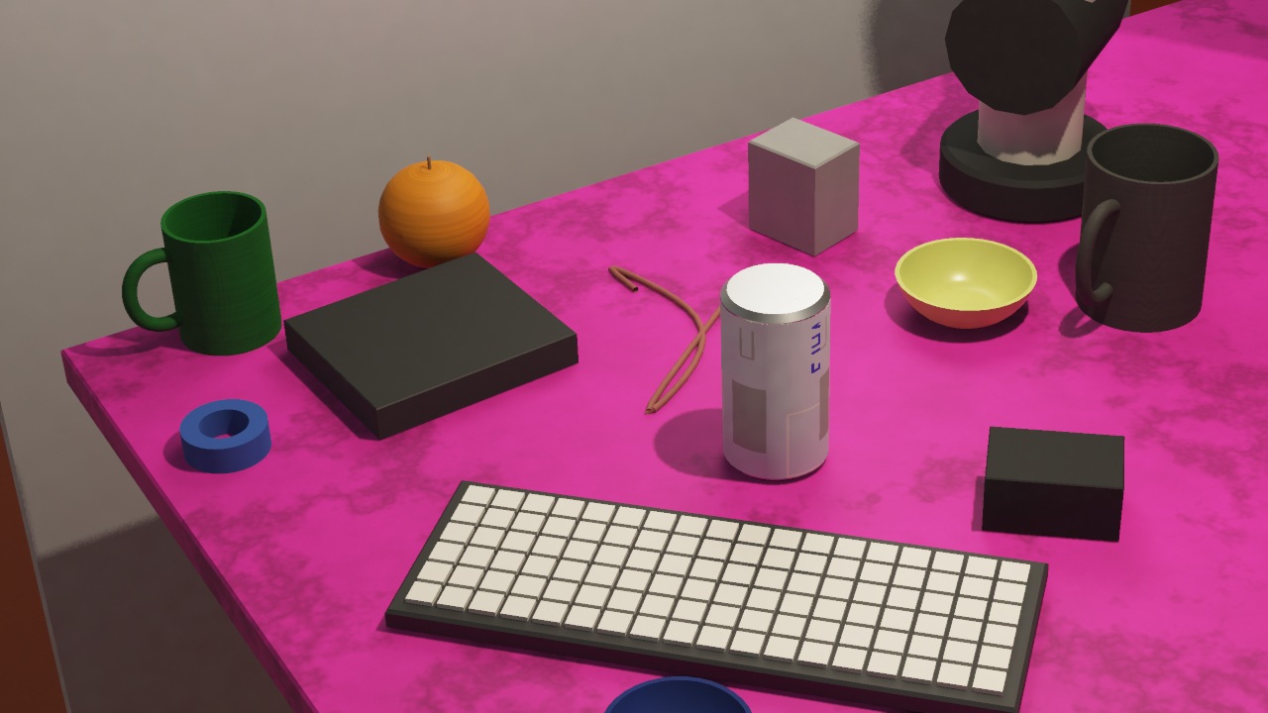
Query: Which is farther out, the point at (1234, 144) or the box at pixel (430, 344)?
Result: The point at (1234, 144)
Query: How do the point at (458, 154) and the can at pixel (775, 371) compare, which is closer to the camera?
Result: The can at pixel (775, 371)
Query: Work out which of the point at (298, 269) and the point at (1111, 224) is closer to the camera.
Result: The point at (1111, 224)
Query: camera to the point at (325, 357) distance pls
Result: 150 centimeters
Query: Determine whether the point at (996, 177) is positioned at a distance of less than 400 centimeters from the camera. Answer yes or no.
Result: Yes
